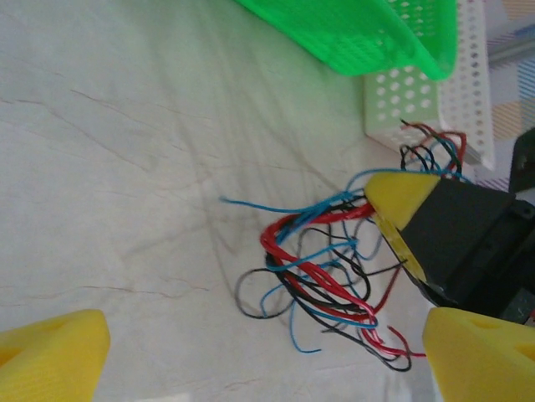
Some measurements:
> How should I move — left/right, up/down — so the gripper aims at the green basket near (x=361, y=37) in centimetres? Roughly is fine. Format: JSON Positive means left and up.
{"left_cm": -7, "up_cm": 8}
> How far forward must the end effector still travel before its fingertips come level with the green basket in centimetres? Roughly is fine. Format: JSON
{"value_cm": 20}
